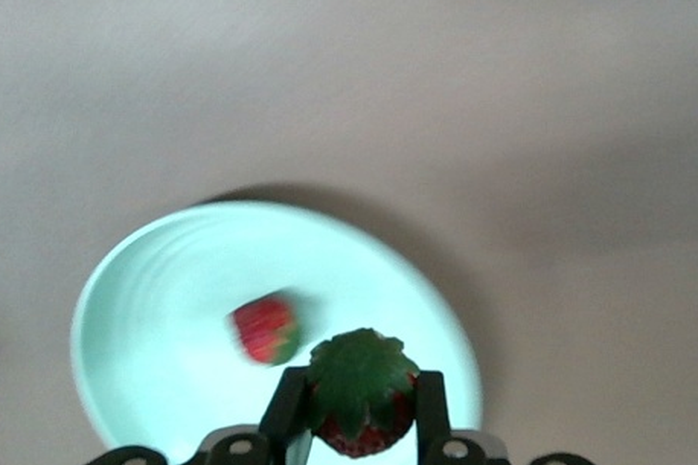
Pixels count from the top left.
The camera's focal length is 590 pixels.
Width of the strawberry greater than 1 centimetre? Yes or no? yes
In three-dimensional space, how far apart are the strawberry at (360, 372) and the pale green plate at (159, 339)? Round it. 20 centimetres
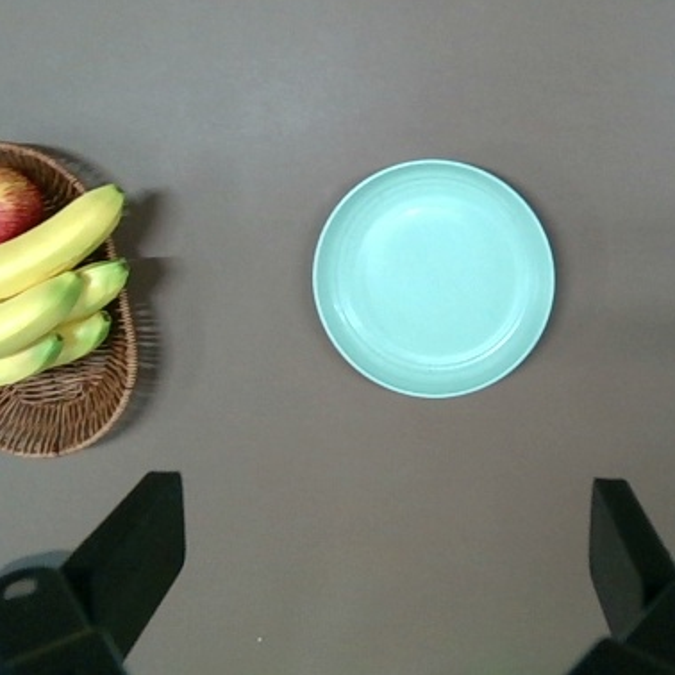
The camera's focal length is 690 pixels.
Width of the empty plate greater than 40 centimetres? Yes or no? no
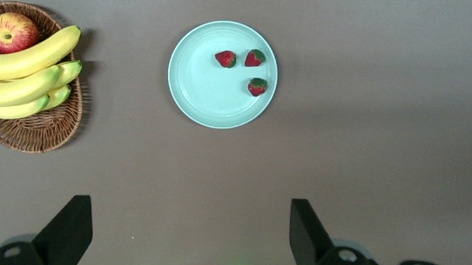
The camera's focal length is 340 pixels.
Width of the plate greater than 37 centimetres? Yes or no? no
